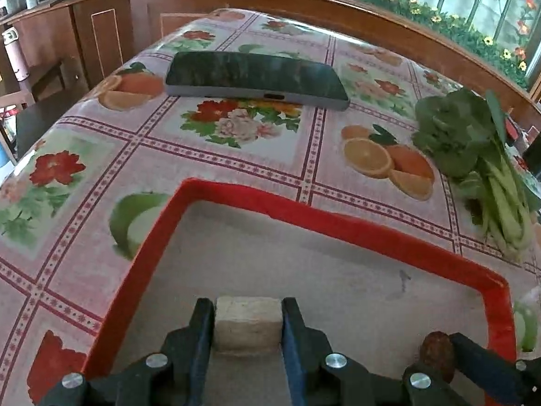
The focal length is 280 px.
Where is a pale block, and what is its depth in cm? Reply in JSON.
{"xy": [247, 324], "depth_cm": 10.3}
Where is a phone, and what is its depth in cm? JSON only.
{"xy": [256, 80], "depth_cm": 22.2}
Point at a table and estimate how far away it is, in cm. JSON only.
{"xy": [156, 146], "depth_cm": 18.1}
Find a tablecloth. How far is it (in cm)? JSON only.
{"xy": [64, 174], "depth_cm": 15.7}
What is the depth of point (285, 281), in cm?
13.6
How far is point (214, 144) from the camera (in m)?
0.188
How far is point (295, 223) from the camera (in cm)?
13.6
